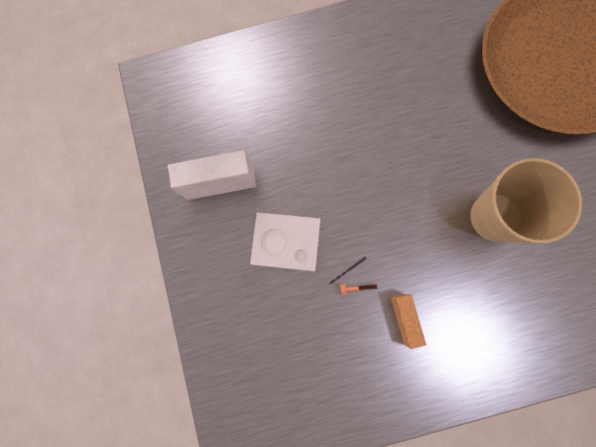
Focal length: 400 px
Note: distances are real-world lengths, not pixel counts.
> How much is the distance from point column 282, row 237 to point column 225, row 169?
10.6 cm
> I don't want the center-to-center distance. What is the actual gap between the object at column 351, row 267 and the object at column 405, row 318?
5.3 cm
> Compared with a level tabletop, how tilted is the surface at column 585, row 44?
0 degrees
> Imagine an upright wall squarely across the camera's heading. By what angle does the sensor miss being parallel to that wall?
80 degrees
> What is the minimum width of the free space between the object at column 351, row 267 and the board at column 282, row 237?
2.1 cm
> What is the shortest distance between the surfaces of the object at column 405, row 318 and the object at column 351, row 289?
1.9 cm
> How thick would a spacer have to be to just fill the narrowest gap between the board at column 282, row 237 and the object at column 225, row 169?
3.3 cm
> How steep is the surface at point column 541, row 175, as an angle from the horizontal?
82 degrees
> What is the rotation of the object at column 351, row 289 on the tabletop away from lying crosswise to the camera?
5 degrees
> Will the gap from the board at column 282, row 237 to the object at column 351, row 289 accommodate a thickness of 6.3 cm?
Nope
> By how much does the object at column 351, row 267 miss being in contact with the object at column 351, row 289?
0.6 cm
